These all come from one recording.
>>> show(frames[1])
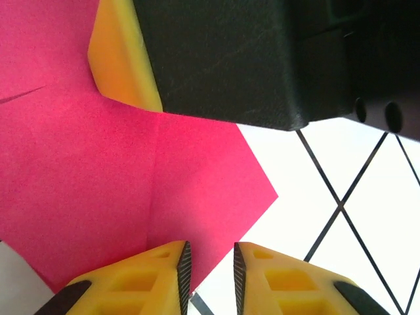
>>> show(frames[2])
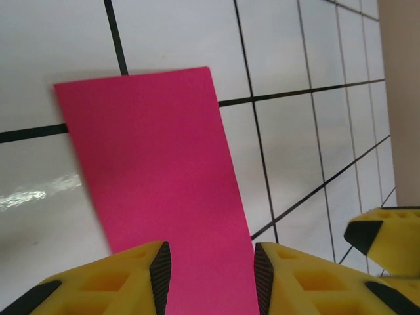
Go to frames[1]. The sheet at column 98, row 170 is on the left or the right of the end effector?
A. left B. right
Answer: A
